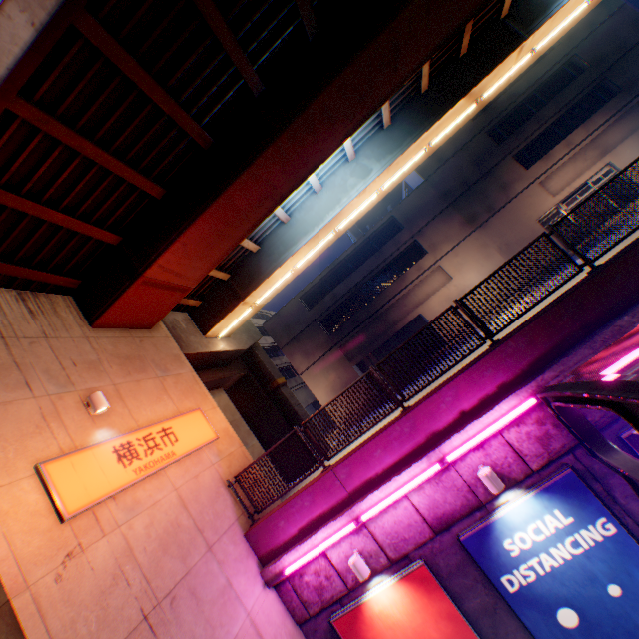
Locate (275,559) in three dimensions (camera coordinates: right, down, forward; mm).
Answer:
(-1071, 5789, 7703)

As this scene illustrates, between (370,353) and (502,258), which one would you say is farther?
(370,353)

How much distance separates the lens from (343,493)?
745cm

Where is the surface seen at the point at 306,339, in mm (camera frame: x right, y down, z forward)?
(-1245, 1891, 29516)

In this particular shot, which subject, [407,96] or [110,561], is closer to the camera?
[110,561]

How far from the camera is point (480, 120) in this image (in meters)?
26.5

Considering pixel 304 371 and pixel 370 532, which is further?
pixel 304 371

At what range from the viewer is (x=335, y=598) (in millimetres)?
7320

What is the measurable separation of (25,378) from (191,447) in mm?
3930

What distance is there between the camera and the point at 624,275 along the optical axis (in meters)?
6.24

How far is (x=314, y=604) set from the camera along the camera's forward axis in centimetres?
744

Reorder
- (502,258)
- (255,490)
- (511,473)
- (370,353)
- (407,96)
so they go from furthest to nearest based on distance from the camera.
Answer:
(370,353), (502,258), (407,96), (255,490), (511,473)

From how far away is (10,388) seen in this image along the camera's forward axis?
608 centimetres

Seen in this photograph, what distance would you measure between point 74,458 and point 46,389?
5.41 feet

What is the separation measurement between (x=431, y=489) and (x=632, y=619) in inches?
153

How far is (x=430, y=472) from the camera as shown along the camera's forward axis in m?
6.66

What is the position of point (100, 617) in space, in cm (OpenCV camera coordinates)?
(-336, 457, 490)

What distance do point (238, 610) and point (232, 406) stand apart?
1064 centimetres

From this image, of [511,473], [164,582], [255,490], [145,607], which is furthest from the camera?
[255,490]

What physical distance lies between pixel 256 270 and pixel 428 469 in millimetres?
9924

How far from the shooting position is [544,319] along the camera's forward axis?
6555 mm

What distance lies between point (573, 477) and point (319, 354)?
23480 mm

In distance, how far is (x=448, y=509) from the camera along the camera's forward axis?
22.3 ft
